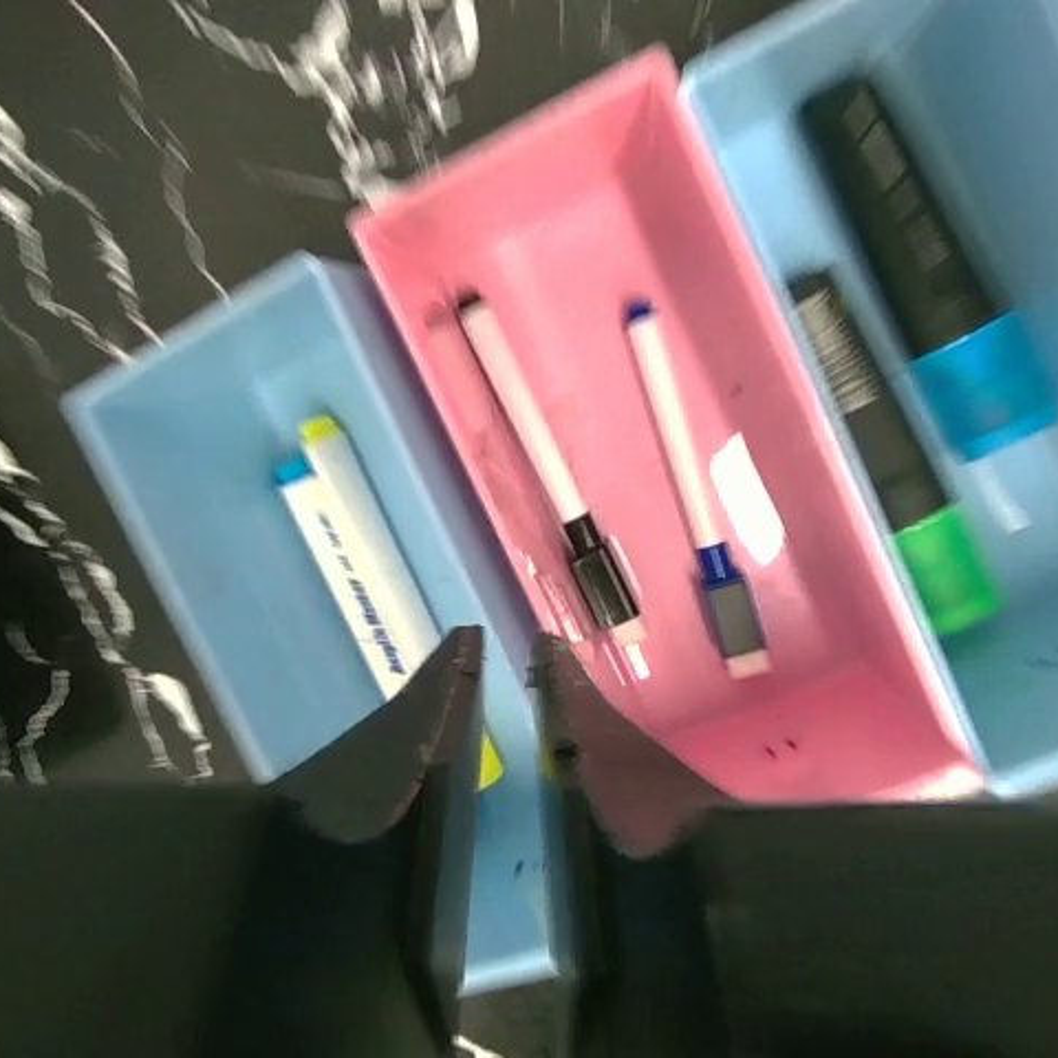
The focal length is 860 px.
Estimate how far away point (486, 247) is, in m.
0.25
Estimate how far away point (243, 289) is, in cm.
26.5
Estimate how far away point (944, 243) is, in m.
0.22
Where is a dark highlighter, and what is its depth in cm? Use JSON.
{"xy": [948, 574], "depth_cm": 23.7}
